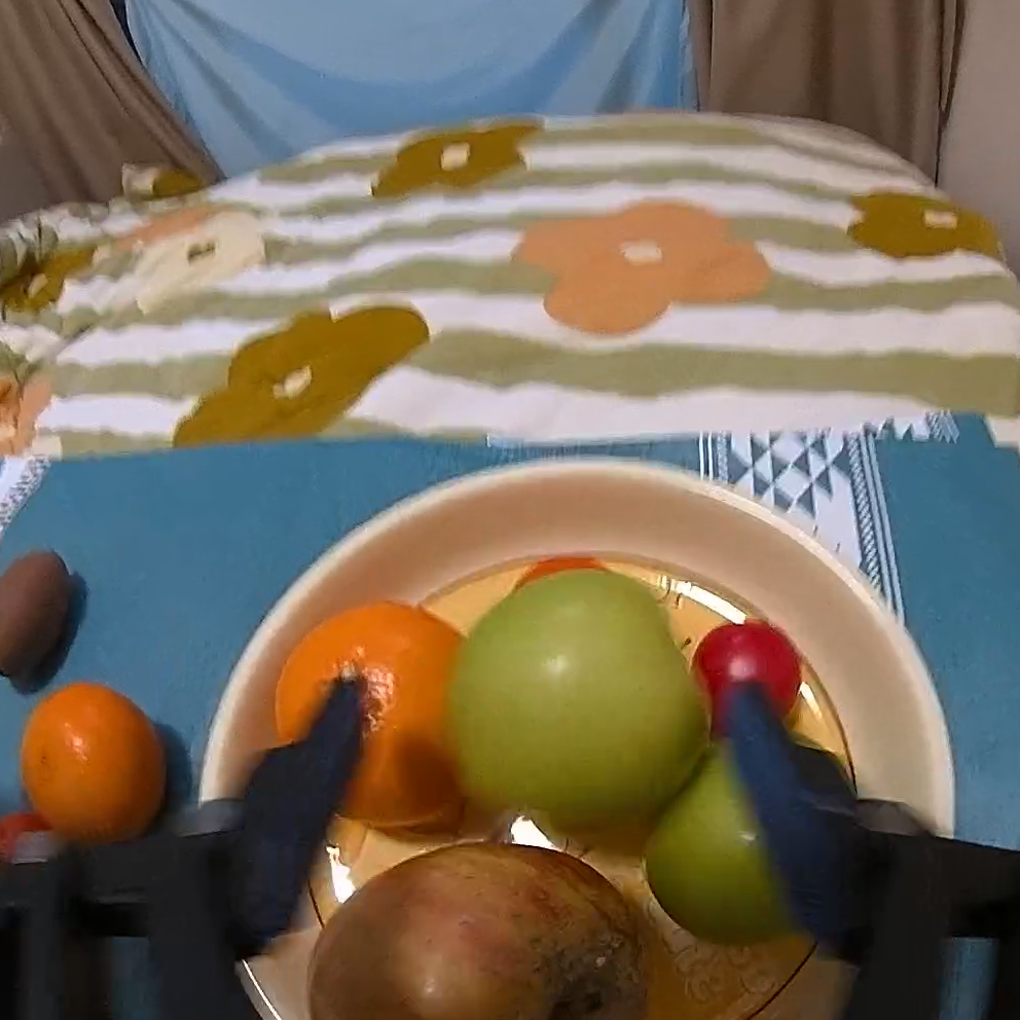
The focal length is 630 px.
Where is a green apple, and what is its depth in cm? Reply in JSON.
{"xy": [578, 705], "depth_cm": 11.4}
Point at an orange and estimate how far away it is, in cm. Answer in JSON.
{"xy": [400, 650], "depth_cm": 14.6}
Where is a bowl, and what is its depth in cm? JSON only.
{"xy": [732, 552], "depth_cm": 18.9}
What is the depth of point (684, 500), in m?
0.191
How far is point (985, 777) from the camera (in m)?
0.145
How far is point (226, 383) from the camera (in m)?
0.652
